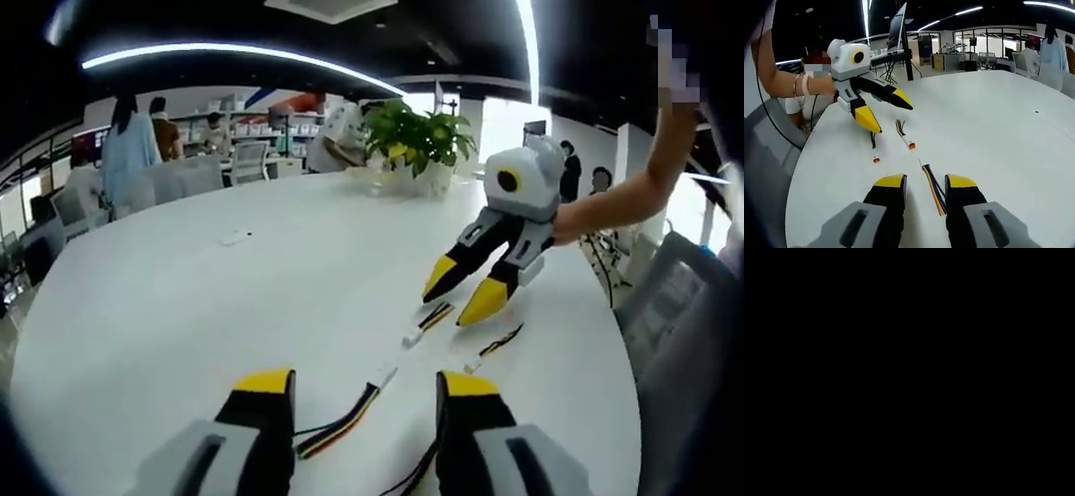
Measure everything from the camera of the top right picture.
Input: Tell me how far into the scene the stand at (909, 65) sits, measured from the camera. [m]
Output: 0.691 metres.
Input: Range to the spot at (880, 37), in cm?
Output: 472.5 centimetres.
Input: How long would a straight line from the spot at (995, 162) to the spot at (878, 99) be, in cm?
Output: 23.8 centimetres.
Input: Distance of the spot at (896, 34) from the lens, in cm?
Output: 49.1 centimetres.
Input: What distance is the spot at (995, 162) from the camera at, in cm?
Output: 13.8 centimetres.
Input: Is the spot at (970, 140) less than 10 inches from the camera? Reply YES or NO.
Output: YES.
